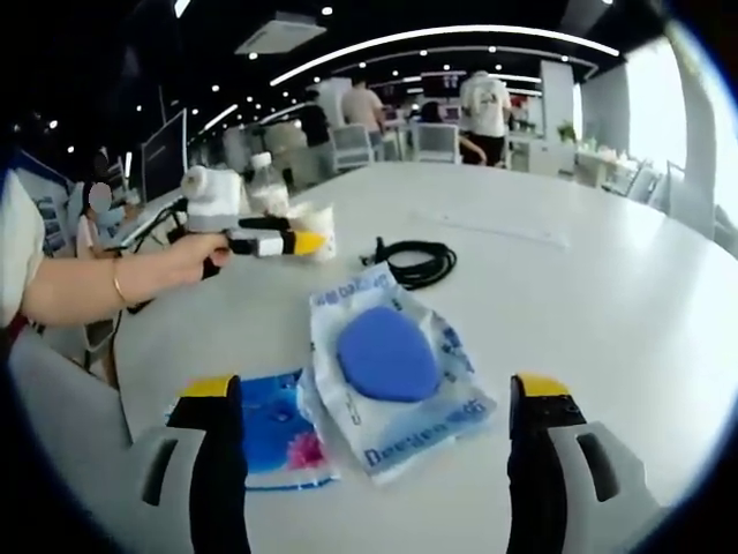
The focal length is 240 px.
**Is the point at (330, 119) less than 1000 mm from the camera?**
No

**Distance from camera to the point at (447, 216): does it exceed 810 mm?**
No

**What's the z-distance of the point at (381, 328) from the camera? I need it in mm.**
Around 227 mm

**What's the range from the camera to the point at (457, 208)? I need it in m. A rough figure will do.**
Around 0.48 m

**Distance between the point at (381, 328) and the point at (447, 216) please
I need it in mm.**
Around 308 mm

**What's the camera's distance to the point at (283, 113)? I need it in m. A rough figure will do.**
Around 3.96 m

